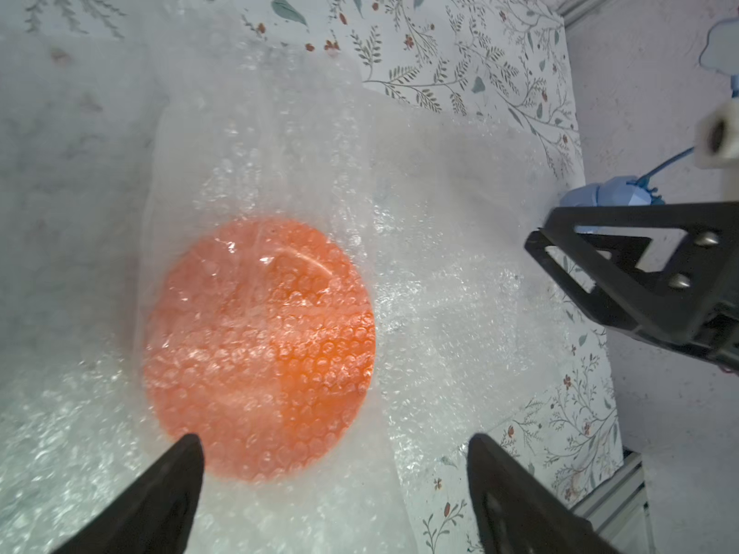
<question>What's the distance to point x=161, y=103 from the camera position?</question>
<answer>18.3 centimetres</answer>
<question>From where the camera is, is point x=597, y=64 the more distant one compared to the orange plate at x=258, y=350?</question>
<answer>Yes</answer>
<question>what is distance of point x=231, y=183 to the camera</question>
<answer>20.1 centimetres</answer>
